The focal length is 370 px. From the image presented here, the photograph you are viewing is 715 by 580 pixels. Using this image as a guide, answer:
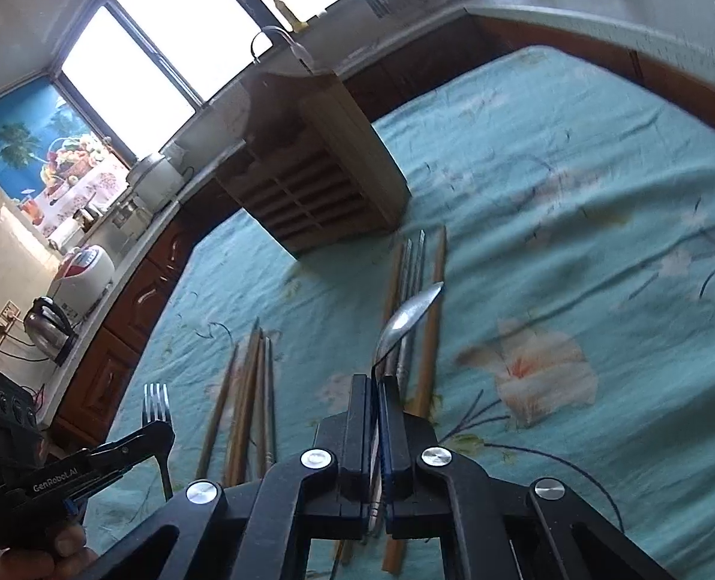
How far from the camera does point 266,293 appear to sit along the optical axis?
396 millimetres

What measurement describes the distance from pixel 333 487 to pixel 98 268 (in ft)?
4.897

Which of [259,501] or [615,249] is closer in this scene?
[259,501]

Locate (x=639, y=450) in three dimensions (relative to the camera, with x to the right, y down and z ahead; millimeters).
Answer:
(112, 65, 105)

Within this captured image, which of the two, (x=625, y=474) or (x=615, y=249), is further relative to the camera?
(x=615, y=249)

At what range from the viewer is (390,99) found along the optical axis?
46.03 inches

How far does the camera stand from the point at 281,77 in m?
0.298

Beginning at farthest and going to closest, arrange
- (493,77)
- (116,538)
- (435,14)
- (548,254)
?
1. (435,14)
2. (493,77)
3. (116,538)
4. (548,254)

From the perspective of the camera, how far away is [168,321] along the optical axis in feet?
1.851

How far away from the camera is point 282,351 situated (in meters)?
0.305

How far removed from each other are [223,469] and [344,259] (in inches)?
8.31

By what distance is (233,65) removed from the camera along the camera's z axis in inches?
67.79

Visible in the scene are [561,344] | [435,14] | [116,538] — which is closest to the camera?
[561,344]

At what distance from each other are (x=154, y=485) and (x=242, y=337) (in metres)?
0.183

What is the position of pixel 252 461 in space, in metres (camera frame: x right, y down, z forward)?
(-0.076, 0.123, 0.238)

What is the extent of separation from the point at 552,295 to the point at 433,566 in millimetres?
150

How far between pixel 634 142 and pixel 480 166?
143 mm

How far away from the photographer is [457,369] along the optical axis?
0.628 ft

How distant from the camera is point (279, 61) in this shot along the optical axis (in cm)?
153.0

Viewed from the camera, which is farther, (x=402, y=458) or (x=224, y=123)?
(x=224, y=123)

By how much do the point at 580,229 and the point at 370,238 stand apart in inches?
7.53

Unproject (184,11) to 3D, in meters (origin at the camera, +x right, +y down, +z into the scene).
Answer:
(-0.995, -1.570, 1.474)

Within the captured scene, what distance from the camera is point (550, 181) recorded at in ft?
0.775
